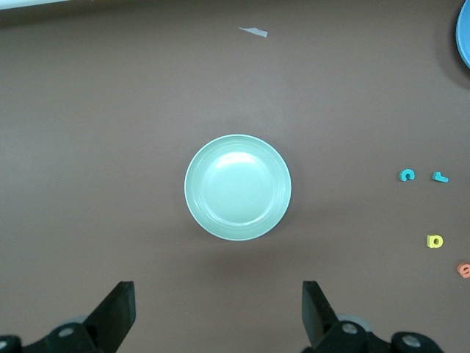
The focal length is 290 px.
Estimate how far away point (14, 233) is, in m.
0.576
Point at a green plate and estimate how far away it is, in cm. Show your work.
Location: (237, 182)
Endpoints: (184, 187), (291, 187)
Apparent size = 291 − 184 = 107 px
Physical size ≈ 19.8 cm
Distance from the camera = focal length × physical size / apparent size = 290 × 19.8 / 107 = 53.7 cm
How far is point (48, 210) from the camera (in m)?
0.571
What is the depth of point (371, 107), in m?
0.535
